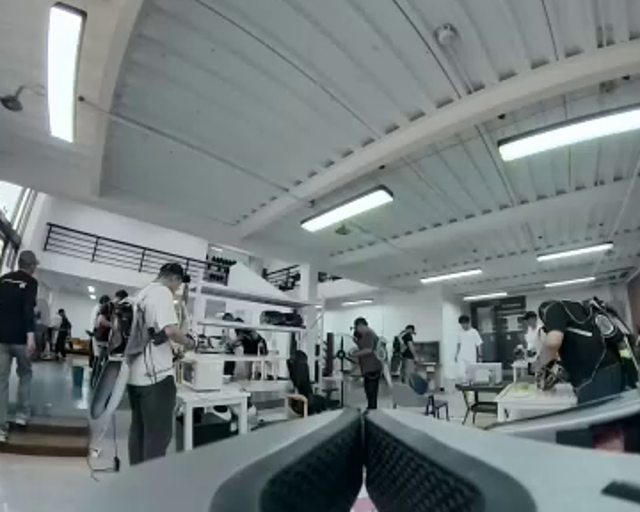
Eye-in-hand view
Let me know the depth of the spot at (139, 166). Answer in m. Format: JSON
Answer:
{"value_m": 2.55}
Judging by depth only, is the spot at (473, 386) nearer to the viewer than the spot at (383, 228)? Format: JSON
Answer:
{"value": true}
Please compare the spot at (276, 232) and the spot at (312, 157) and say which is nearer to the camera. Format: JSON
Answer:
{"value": "spot at (312, 157)"}
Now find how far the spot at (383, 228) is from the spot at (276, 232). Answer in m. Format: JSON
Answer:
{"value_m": 1.60}
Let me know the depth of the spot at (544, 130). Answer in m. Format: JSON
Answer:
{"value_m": 1.32}
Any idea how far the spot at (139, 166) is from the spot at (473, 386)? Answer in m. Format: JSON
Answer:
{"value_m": 4.53}
